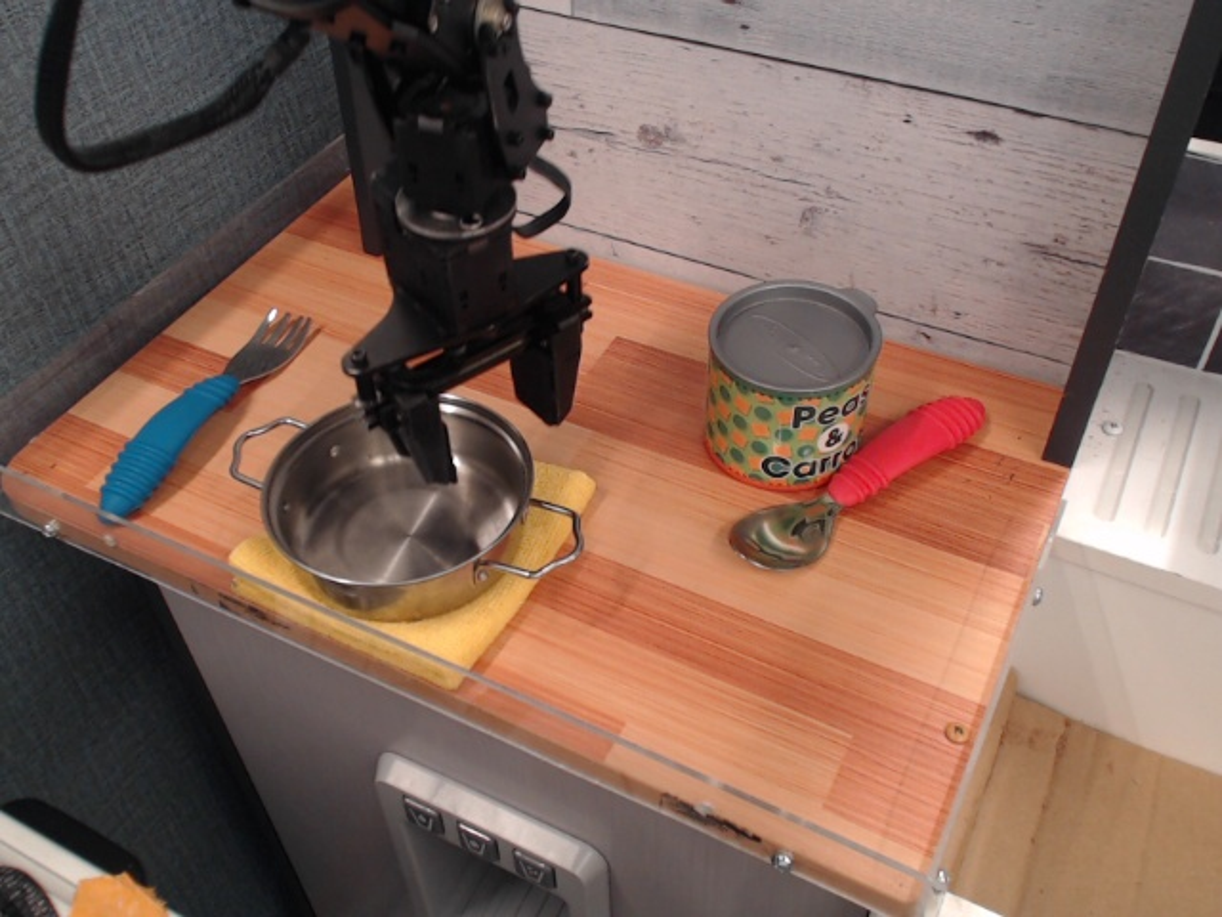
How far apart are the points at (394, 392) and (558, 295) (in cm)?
7.6
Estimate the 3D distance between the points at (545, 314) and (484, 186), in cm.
8.0
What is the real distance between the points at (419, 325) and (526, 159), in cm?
7.2
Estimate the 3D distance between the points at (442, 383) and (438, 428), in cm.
1.7
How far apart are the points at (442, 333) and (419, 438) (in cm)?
4.0
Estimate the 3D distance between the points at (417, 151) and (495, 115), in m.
0.031
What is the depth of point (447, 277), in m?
0.391
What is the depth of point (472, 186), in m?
0.369
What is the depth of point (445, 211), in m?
0.379
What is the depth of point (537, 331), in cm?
44.3
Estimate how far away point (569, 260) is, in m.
0.438
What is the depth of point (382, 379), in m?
0.409
